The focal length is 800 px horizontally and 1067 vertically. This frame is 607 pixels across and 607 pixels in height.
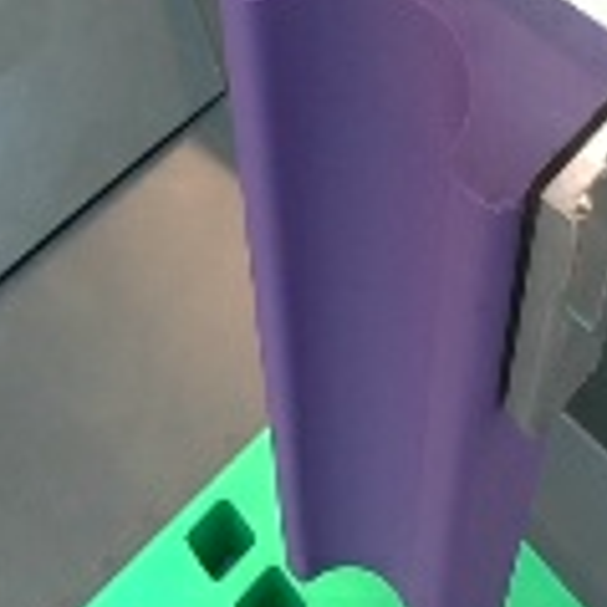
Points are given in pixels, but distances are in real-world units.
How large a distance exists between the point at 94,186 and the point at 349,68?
1.522ft

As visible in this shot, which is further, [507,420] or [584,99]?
[507,420]

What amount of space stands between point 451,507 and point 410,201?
4.4cm

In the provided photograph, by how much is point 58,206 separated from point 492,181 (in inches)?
19.68

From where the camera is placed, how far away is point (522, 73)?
4.53 inches

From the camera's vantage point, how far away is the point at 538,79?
0.115 metres

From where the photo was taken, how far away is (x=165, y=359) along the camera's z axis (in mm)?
512

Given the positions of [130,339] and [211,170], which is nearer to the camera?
[130,339]

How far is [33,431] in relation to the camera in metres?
0.491

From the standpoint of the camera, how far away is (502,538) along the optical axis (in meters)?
0.176

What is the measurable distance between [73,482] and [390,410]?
330 mm

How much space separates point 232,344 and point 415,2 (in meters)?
0.398

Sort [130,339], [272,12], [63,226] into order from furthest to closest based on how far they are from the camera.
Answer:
[63,226] > [130,339] > [272,12]

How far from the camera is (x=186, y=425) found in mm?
488

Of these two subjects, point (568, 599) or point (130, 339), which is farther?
point (130, 339)

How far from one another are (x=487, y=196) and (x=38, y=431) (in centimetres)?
43.5

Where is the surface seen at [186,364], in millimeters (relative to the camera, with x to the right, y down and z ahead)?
(-73, 30, 509)

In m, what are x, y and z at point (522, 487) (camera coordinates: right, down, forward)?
(0.048, 0.030, 0.170)

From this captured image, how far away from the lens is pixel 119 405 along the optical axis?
1.630 feet

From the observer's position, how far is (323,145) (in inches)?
5.88

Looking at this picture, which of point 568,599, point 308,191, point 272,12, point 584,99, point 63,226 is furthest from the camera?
point 63,226

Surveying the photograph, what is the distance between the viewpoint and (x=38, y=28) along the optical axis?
56.5 cm

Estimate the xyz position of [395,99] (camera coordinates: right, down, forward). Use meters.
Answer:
(0.016, -0.026, 0.139)
